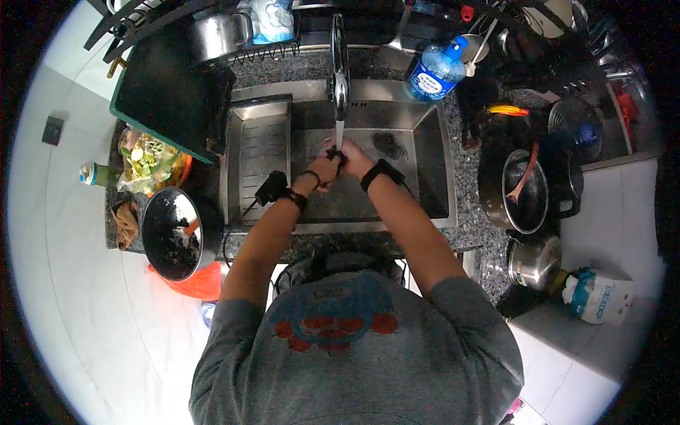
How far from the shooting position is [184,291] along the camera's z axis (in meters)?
0.768

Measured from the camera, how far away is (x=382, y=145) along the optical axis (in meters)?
0.744

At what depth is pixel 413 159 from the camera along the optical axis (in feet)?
2.404

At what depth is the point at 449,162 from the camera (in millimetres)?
567

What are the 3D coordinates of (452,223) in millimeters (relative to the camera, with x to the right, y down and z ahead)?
(325, 44, 563)

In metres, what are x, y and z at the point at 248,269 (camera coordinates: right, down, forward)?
(-0.123, 0.084, 0.271)

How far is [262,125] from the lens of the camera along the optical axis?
60.1cm

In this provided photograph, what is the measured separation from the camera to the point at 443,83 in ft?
1.461

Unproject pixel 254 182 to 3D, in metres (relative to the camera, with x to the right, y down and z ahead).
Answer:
(-0.245, -0.076, 0.597)

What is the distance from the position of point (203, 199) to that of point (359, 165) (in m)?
0.424

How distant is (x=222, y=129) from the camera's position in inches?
21.48

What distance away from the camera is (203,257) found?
49.2 cm

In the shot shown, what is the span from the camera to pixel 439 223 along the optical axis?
56.9 cm
